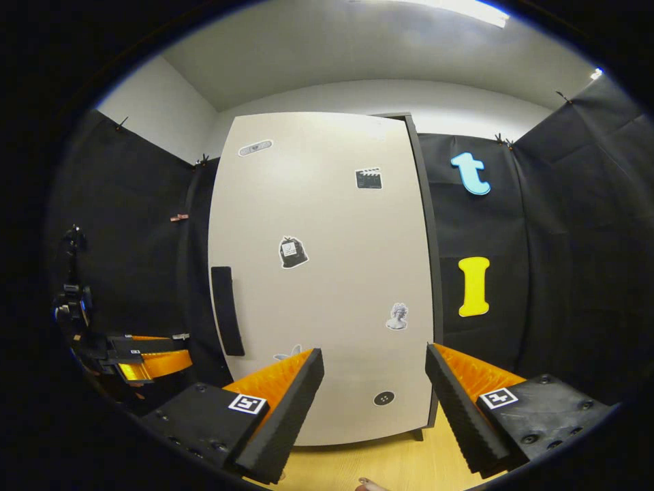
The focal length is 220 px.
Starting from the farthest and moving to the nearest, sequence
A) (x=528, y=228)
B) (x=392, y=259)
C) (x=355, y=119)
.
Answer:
(x=528, y=228)
(x=355, y=119)
(x=392, y=259)

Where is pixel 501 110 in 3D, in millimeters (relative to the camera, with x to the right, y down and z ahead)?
(1051, -1031, 808)

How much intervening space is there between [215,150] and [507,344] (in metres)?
2.02

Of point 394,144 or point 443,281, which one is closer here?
point 394,144

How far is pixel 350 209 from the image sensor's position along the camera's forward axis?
301 mm

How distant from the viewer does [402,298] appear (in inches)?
11.04

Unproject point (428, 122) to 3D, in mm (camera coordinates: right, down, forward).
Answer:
(506, -764, 911)

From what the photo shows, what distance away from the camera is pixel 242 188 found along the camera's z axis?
29.6 cm

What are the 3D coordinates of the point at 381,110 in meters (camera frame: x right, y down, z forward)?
(0.262, -0.872, 0.998)

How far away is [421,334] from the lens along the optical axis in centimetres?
27.0

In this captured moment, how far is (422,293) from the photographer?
0.28 metres

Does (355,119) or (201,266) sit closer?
(355,119)

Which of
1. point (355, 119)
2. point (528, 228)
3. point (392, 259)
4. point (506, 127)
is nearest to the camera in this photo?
point (392, 259)

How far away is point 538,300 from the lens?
0.56 m

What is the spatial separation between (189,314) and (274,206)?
1.02 m

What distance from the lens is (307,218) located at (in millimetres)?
296

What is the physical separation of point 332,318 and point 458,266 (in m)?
0.68

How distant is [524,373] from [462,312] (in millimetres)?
524

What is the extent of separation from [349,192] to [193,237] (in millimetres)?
1036

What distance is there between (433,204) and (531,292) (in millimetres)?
635

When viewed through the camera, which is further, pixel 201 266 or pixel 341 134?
pixel 201 266

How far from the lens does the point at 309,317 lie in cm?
27.3

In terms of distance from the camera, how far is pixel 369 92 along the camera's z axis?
106.2 centimetres
